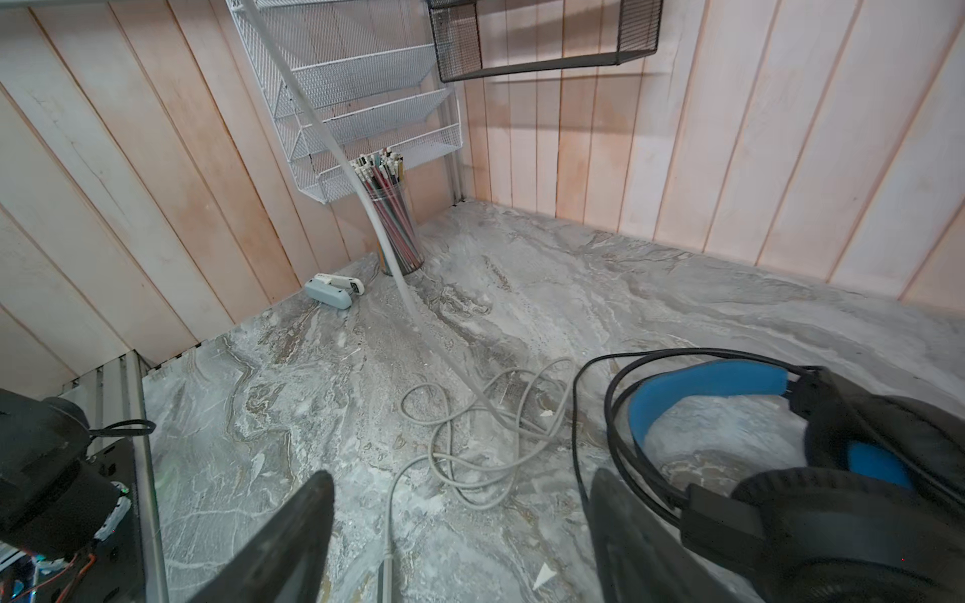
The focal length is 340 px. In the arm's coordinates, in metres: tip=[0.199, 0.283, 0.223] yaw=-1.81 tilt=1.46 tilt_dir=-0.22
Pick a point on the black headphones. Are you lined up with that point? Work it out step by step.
Black headphones: pixel (846, 528)
Going straight down, the gripper lands: below the picture
Gap right in the picture: about 0.180 m
Gap up in the picture: about 0.029 m
Picture right, in the arm's axes = (cos(yaw), sin(yaw)) = (cos(-1.81), sin(-1.81)) = (-0.237, -0.972)
Picture up, in the arm's axes = (-sin(yaw), cos(yaw)) = (0.972, -0.237)
Move = gap right * picture right + gap up * picture up = 0.180 * (-0.237, -0.972) + 0.029 * (0.972, -0.237) = (-0.014, -0.182) m
Goal = tip + move = (0.199, 0.283) + (-0.014, -0.182) = (0.185, 0.101) m
Length of the move = sqrt((-0.014)^2 + (-0.182)^2) = 0.183 m
Lined up (within 0.02 m)? 0.183 >= 0.02, so no
